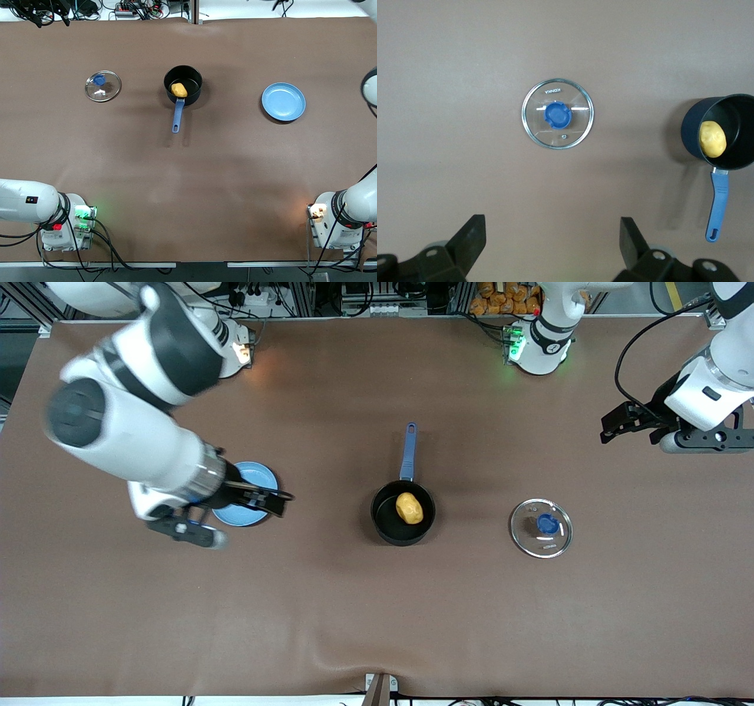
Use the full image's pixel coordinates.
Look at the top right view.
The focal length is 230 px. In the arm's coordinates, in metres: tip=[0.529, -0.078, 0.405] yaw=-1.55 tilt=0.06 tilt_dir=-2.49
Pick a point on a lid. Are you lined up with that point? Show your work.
Lid: at (558, 114)
Spot straight below the gripper: (556, 145)
Offset right in the picture: about 0.005 m
Offset up in the picture: about 0.077 m
Picture right, in the arm's axes = (cos(yaw), sin(yaw)) = (cos(-1.55), sin(-1.55)) = (0.021, -1.000)
Picture up, in the arm's axes = (-sin(yaw), cos(yaw)) = (1.000, 0.021)
Move = offset right * picture right + offset up * picture up = 0.005 * (0.021, -1.000) + 0.077 * (1.000, 0.021) = (0.077, -0.003) m
Target = tip + move = (0.529, -0.078) + (0.077, -0.003) = (0.606, -0.081) m
Length of the move = sqrt(0.077^2 + (-0.003)^2) = 0.077 m
Lined up (within 0.02 m)? 0.077 >= 0.02, so no
